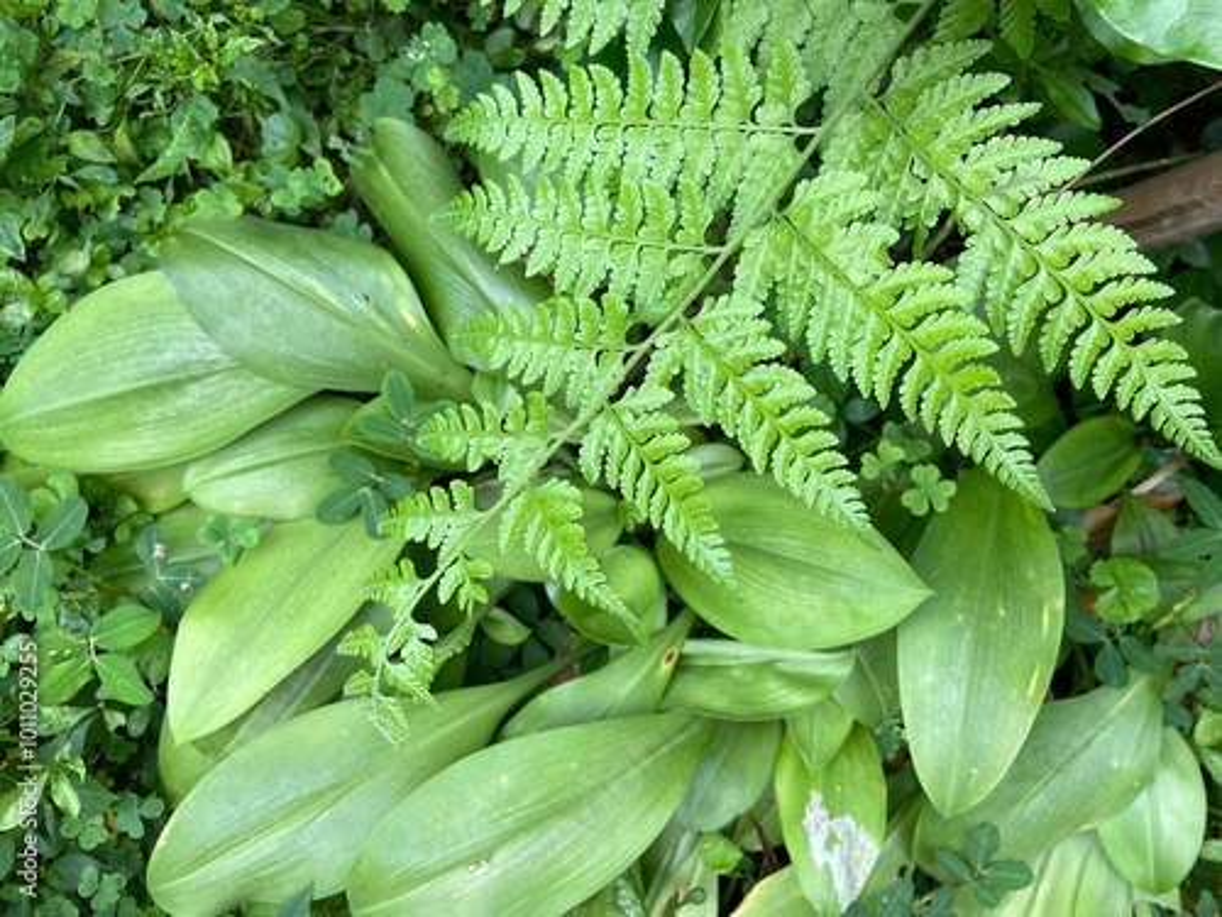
Measured in 3D, the distance from the broad green leaf at <978, 639> to the spot at pixel <499, 40> is 342mm.
The photo places the broad green leaf at <978, 639> at a depth of 677mm.
The estimated depth of the spot at pixel <499, 40> from the camera is 764mm.
Relative to the camera, the spot at pixel <480, 84> sits at a depth of 753mm.
The z-distance from the camera to the spot at pixel <13, 184> is 749mm.
The estimated depth of the spot at pixel <282, 113> from the camera is 747mm.
